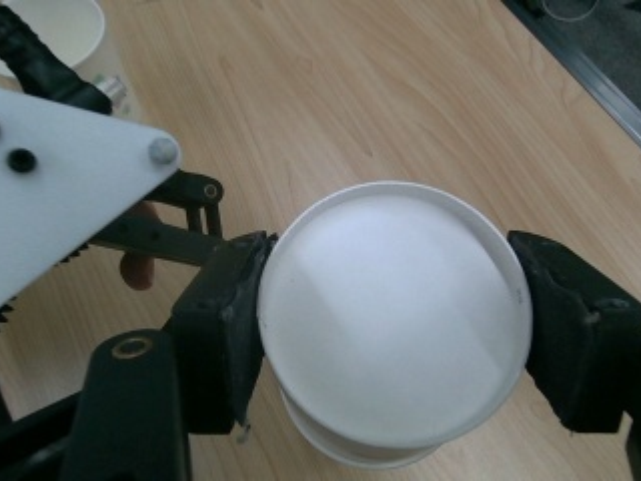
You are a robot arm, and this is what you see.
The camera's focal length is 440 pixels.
Looking at the spot at (x=177, y=107) and the spot at (x=195, y=409), what sits nearer the lens is the spot at (x=195, y=409).
A string stretched from the spot at (x=351, y=175) to the spot at (x=545, y=89) would measure 181 millimeters.
Measured in 3D, the distance from the spot at (x=439, y=423) to the spot at (x=83, y=237) is 75 millimeters.
From the viewpoint of this photo, the spot at (x=545, y=89) is 342 millimeters away.
Measured from the camera, the spot at (x=439, y=423) is 76 millimeters away.
